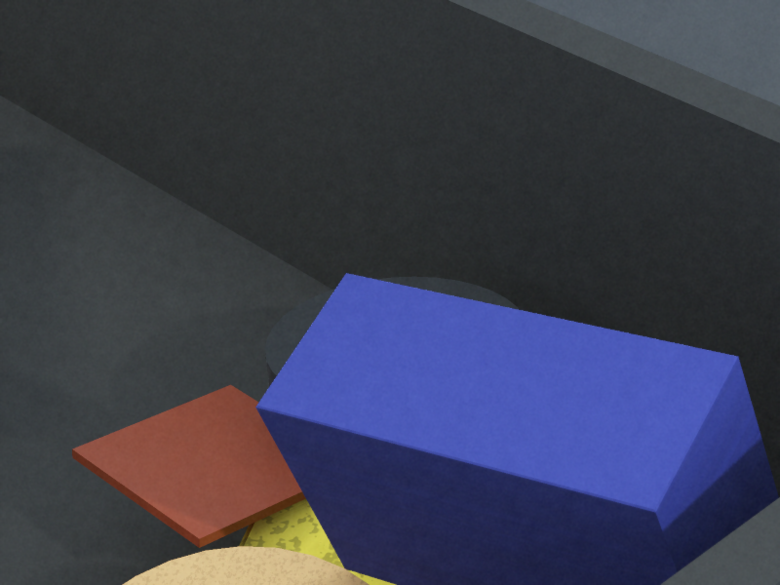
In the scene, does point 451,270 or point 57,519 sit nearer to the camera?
point 57,519

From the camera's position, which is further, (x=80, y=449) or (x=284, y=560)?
(x=80, y=449)

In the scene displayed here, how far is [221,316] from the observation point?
0.630m

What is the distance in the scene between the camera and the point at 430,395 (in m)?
0.414

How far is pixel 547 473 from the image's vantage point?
392mm

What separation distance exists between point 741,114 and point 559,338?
0.326ft

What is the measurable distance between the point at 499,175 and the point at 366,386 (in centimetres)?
14.6

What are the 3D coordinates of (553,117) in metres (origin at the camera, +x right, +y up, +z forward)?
(0.042, 0.045, 0.528)

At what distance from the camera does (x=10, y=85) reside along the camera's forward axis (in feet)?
2.439

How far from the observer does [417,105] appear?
1.865ft

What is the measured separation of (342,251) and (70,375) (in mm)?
90

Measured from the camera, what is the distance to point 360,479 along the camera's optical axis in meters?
0.429

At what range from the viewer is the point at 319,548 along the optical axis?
19.51 inches

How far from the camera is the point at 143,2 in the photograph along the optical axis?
653 millimetres

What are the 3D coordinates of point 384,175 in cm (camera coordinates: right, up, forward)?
(-0.2, 3.4, 59.4)

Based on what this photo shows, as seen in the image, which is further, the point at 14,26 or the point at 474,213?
the point at 14,26

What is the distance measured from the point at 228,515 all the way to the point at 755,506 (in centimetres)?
13.7
